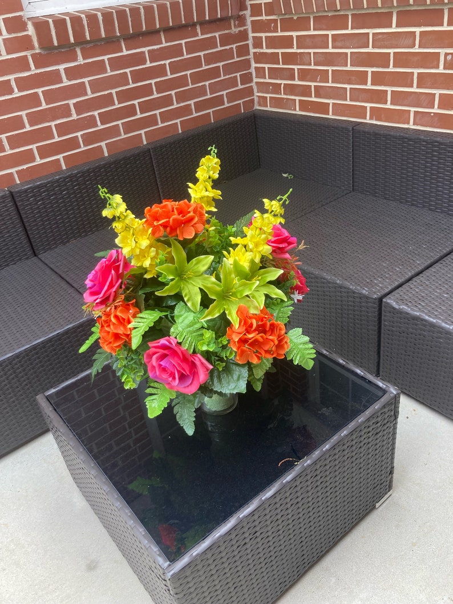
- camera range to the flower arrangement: 5.3 feet.
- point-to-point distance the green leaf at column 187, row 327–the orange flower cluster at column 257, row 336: 0.5 feet.
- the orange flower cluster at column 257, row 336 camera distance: 5.1 feet.
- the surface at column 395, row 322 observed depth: 7.4 feet.
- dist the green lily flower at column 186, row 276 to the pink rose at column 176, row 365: 0.6 feet.
